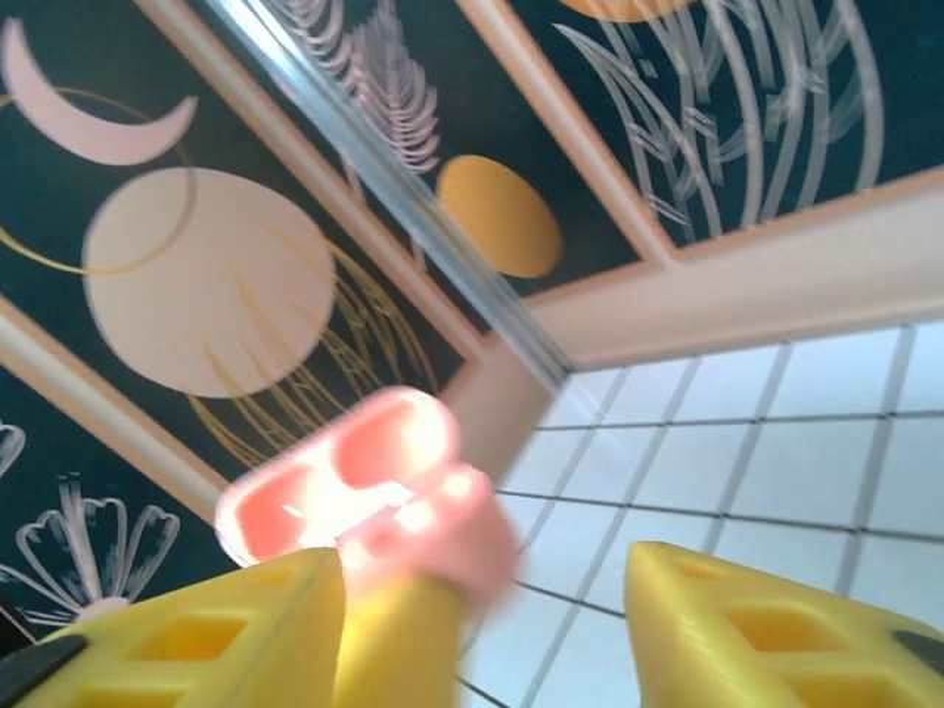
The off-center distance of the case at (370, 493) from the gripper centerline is 25 mm left.
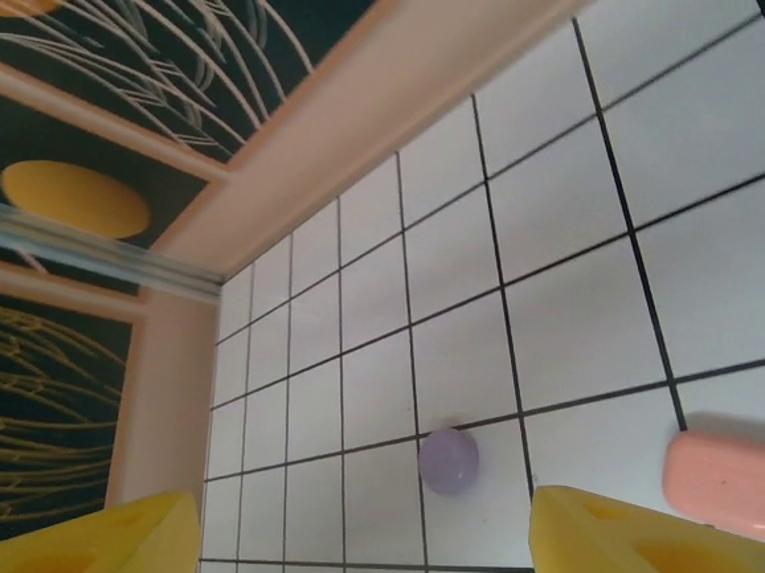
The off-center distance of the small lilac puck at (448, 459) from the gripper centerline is 68 mm right.
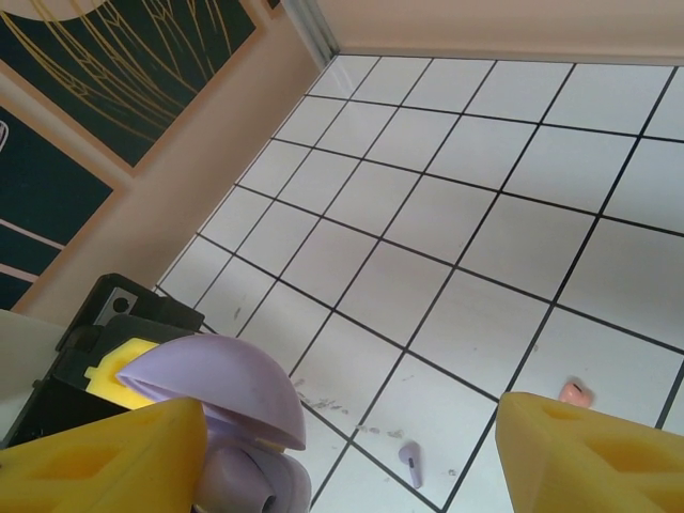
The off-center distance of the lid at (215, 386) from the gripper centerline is 28 mm left.
